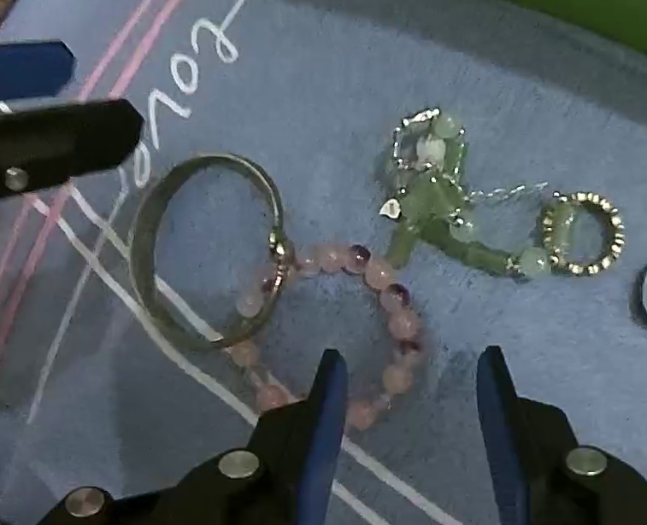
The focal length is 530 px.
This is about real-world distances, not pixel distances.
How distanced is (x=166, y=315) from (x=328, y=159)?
76mm

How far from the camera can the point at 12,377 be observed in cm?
20.5

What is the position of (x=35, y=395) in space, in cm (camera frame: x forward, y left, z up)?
(19.8, 12.6, -5.8)

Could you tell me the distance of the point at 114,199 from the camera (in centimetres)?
18.8

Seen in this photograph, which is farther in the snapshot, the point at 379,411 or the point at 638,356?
the point at 379,411

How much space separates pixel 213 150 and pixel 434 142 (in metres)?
0.075

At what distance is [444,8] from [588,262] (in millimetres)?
89

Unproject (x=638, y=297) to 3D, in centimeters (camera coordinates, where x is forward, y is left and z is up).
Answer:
(12.1, -8.2, -1.0)

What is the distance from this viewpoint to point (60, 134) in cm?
10.9

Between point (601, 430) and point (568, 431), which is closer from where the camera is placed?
point (568, 431)

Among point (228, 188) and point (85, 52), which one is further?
point (85, 52)

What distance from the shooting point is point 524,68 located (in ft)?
0.448

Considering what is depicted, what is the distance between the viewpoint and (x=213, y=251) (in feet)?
0.553

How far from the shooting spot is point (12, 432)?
20.4 centimetres

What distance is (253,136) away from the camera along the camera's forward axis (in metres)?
0.167

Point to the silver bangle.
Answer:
(205,265)

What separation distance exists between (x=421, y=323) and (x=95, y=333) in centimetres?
12.3

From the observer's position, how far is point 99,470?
0.182 metres
